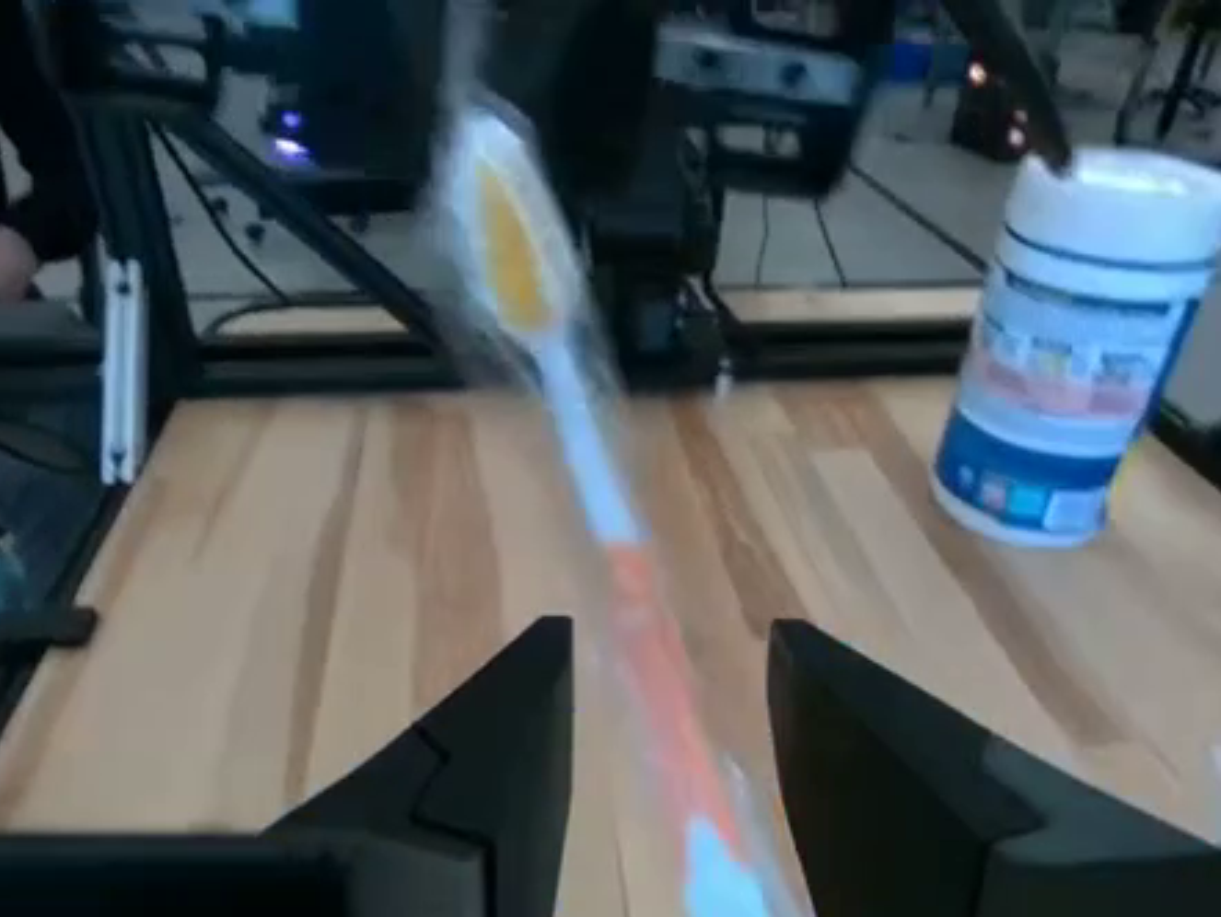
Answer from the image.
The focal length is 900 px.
* **the white canister depth value:** 45 centimetres
* **approx. length of the white canister:** 23 centimetres
